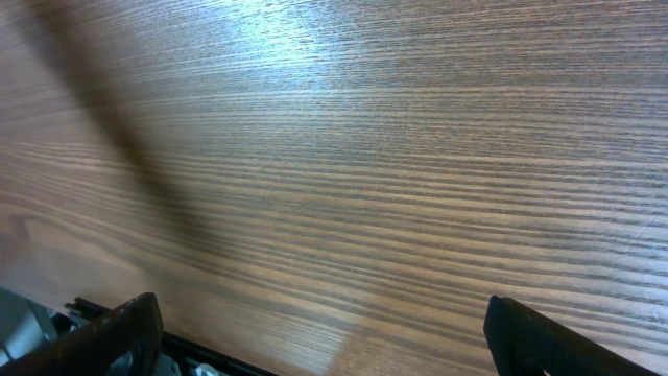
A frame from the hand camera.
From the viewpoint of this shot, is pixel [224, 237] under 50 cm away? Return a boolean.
true
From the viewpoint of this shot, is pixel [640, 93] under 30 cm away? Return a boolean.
true
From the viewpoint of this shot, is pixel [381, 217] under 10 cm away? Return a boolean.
false
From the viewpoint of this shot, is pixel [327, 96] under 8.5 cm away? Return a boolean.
false
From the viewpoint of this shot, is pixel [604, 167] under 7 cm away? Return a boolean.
false
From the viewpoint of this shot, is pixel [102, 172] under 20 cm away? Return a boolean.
false
